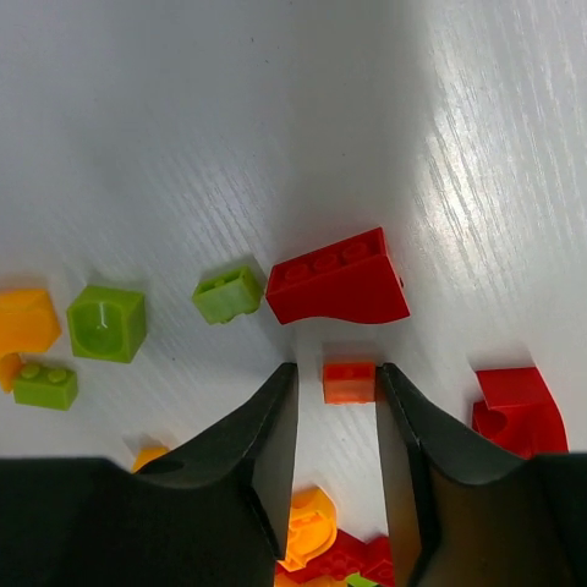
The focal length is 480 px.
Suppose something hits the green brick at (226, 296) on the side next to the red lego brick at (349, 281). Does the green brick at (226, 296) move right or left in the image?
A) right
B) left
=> B
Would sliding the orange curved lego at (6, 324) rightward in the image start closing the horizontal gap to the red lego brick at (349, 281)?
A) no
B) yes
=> B
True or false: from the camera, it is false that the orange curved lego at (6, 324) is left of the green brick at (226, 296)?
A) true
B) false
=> B
